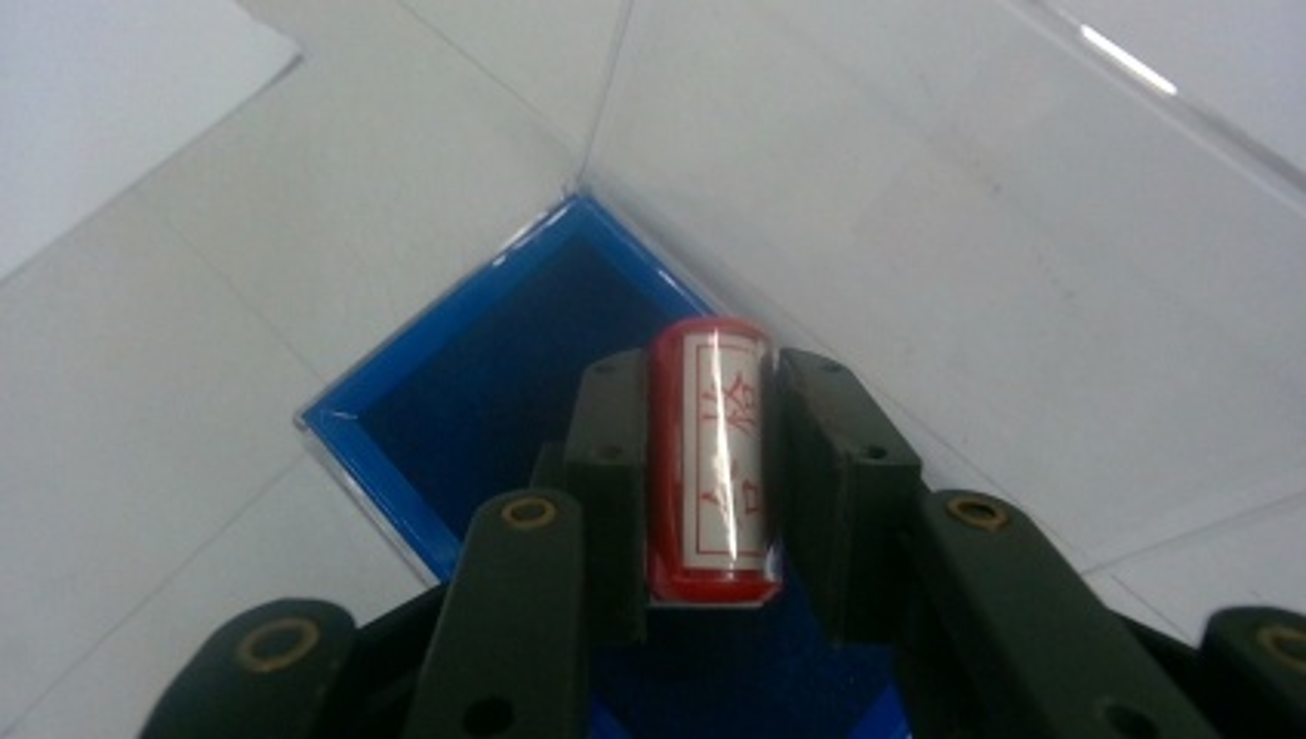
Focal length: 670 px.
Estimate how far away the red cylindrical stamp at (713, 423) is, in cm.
9.2
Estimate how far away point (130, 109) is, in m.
0.187
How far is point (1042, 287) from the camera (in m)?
0.176
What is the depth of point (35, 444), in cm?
15.8
